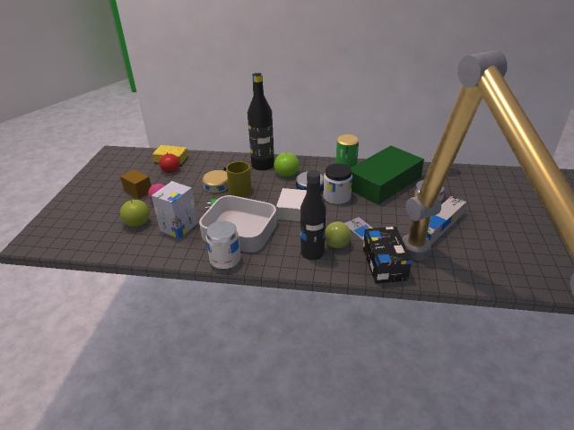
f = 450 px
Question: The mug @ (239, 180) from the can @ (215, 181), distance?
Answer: roughly 0.09 meters

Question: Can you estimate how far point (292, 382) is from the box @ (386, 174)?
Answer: roughly 0.83 meters

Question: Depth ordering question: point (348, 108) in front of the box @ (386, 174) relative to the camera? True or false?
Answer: false

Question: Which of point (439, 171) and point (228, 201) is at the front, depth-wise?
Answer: point (439, 171)

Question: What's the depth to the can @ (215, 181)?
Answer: roughly 1.36 meters

